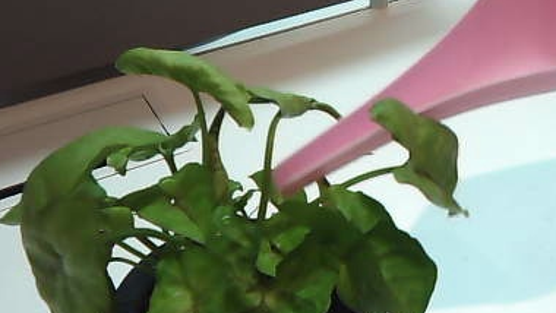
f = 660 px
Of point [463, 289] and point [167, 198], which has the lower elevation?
Point [463, 289]
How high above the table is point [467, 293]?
0.000 metres
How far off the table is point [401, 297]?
0.193 metres
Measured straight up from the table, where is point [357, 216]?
0.215 metres
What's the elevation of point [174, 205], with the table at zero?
0.212 metres
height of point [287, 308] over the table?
0.198 metres
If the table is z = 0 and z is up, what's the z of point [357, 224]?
0.214 metres
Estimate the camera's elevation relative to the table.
0.408 metres
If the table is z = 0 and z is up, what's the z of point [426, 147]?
0.217 metres
